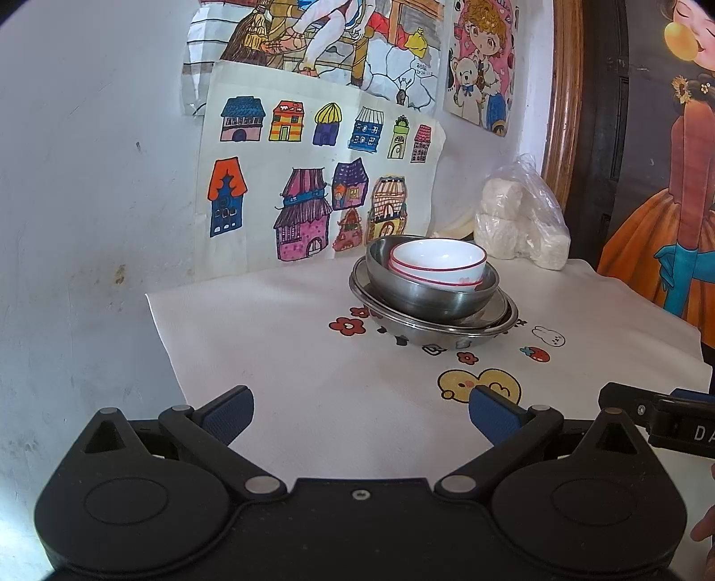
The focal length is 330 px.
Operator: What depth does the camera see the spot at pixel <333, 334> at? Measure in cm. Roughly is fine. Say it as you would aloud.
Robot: Twenty-eight centimetres.
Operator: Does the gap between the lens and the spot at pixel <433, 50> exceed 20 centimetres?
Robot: Yes.
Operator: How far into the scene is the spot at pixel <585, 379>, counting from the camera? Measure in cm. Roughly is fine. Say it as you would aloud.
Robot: Twenty-six centimetres.
